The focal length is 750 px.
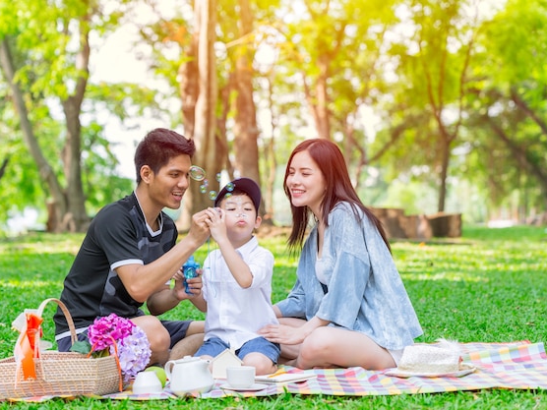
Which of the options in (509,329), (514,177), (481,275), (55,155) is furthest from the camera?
(514,177)

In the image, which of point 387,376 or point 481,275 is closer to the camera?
point 387,376

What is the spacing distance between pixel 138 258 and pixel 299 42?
13268 millimetres

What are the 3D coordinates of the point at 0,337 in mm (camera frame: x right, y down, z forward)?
(-1990, 968, 5436)

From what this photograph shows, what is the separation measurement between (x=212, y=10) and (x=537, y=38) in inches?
453

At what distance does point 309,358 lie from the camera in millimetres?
4139

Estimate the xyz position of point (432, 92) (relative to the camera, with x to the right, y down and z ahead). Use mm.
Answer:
(4608, -3253, 21768)

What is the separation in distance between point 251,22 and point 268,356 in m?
12.5

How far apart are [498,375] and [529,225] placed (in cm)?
2208

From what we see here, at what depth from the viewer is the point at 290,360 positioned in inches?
178

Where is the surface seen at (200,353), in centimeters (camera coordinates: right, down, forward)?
(-41, 83, 420)

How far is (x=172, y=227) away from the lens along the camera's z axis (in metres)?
4.46

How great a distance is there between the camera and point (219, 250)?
165 inches

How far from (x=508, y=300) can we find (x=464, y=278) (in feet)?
5.39

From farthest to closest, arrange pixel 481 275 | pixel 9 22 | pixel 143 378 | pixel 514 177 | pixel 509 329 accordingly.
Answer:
pixel 514 177 > pixel 9 22 > pixel 481 275 > pixel 509 329 > pixel 143 378

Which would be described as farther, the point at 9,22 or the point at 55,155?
the point at 55,155

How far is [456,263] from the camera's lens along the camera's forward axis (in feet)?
34.7

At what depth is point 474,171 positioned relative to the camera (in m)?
36.3

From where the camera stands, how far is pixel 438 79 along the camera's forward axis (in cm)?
2291

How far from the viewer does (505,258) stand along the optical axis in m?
11.4

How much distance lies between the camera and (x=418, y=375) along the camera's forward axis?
3954mm

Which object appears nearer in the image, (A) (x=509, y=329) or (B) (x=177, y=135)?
(B) (x=177, y=135)

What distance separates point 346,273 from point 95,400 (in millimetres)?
1463
